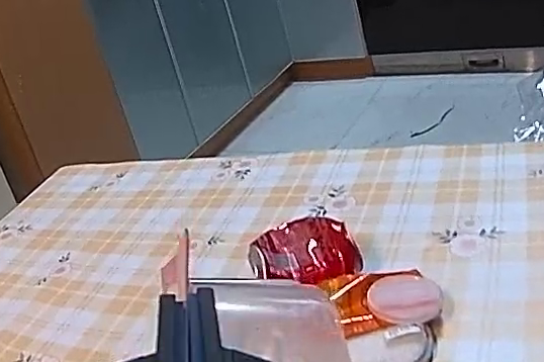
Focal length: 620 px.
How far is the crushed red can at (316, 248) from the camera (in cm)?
57.2
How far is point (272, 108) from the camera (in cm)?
233.0
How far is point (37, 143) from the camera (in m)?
1.36
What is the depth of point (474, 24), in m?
2.03
